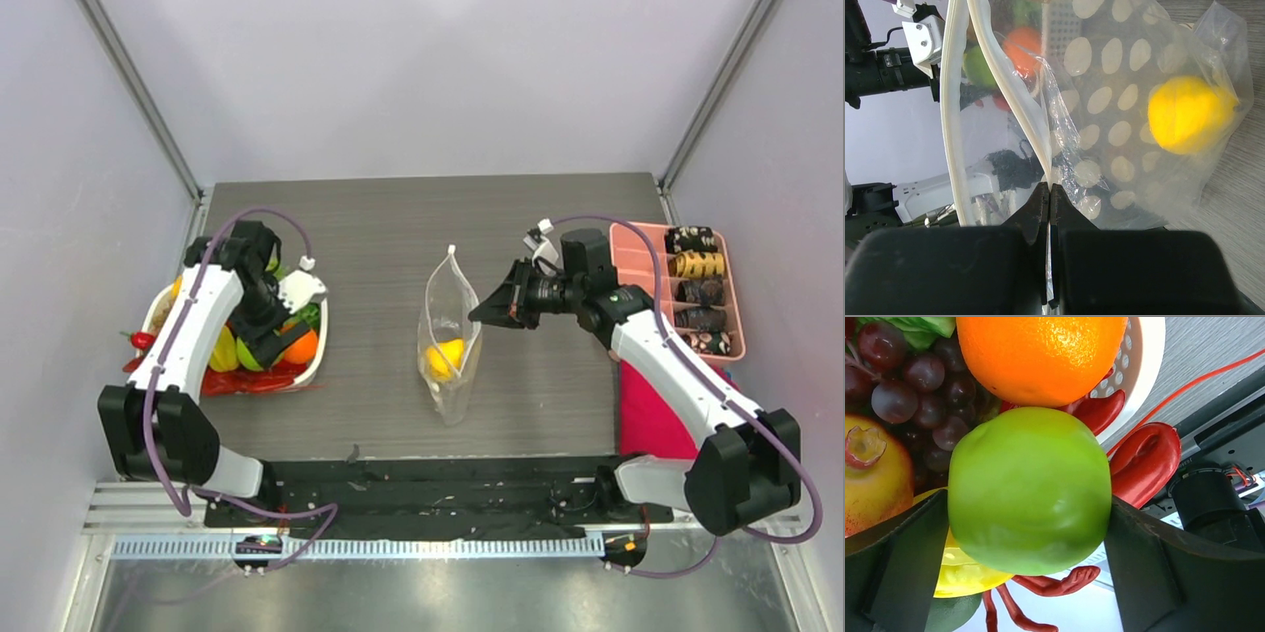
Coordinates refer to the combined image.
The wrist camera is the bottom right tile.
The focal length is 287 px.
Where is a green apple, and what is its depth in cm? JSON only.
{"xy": [1028, 490], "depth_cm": 10.6}
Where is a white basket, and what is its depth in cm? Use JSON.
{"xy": [1144, 341], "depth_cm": 14.4}
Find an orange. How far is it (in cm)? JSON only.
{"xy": [1043, 337], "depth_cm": 10.7}
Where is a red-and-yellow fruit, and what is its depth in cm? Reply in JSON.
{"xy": [849, 465], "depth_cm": 11.7}
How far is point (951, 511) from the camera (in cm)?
11.9
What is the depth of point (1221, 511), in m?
0.280
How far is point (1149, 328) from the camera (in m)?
0.140
